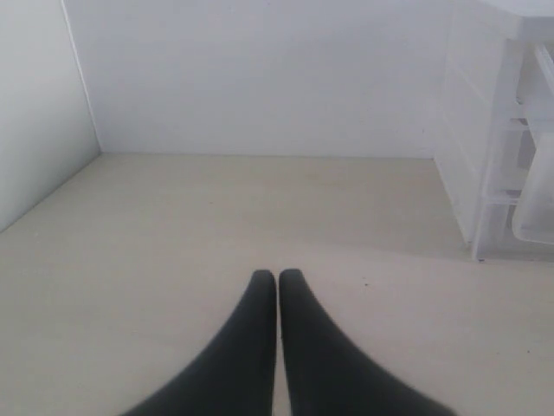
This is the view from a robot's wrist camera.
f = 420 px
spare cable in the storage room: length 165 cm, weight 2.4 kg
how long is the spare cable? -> The spare cable is 165 cm long.
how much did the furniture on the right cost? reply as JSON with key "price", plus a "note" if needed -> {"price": null, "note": "can't tell the price from a photo"}
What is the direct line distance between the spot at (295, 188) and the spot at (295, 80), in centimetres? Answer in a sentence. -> The spot at (295, 188) and the spot at (295, 80) sit about 16.9 cm from each other.
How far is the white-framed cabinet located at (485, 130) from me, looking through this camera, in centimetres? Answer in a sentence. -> Seen from the camera, the white-framed cabinet located at (485, 130) lies at a depth of 40.2 cm.
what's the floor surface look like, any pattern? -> It's a mostly plain pale beige surface with a few tiny dark specks.
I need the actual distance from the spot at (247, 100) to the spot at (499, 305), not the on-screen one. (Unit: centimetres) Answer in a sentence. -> A straight line from the spot at (247, 100) to the spot at (499, 305) would be 44.7 cm long.
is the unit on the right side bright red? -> No, it's white.
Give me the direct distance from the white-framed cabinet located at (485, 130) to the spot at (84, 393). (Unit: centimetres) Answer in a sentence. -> The 3D distance between the white-framed cabinet located at (485, 130) and the spot at (84, 393) comes to 40.7 cm.
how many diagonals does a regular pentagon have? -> A regular pentagon has five diagonals.
